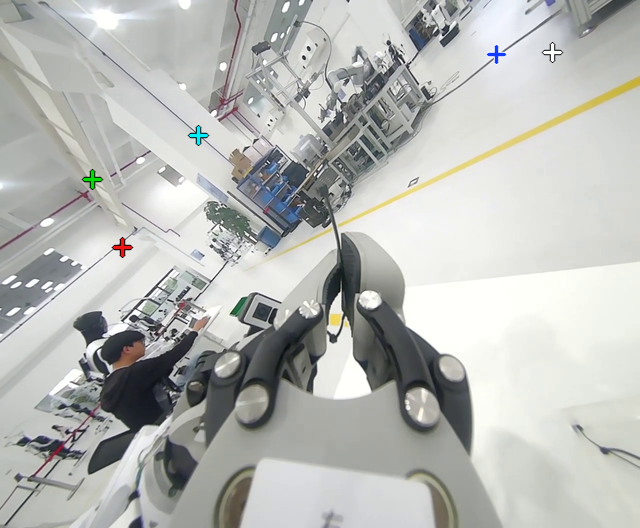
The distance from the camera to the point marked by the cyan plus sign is 477 cm.
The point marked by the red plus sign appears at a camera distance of 592 cm.
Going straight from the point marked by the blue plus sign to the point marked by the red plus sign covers 879 cm.
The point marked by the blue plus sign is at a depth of 305 cm.
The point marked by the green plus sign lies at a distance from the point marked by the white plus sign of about 878 cm.
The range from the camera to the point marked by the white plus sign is 204 cm.
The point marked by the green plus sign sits 551 cm from the camera.
